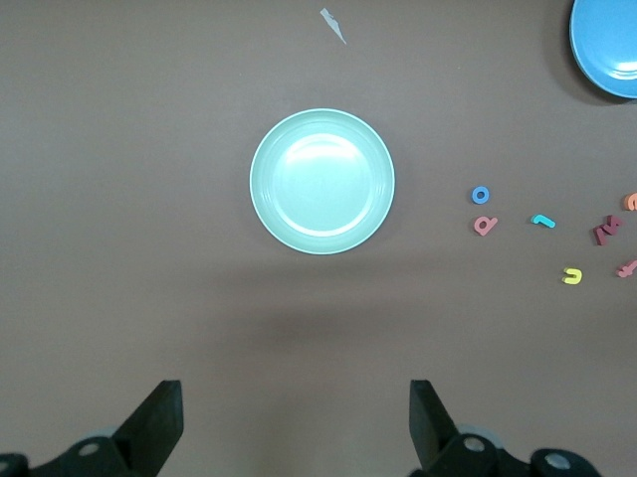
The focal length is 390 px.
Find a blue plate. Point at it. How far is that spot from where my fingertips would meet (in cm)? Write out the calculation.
Where the fingertips would meet: pixel (297, 388), depth ~ 16.4 cm
Blue plate: pixel (321, 173), depth ~ 54.4 cm
Ahead = object depth - fingertip depth = 54.4 - 16.4 = 38.0 cm
Right of the fingertips ~ 1.1 cm
Down from the fingertips ~ -16.0 cm
Straight-line distance = sqrt(ahead**2 + right**2 + down**2) = sqrt(38.0**2 + 1.1**2 + (-16.0)**2) = 41.2 cm
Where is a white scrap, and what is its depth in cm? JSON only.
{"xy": [336, 29], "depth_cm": 52.2}
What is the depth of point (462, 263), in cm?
57.3
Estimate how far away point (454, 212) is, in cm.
56.2
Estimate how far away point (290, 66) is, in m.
0.53
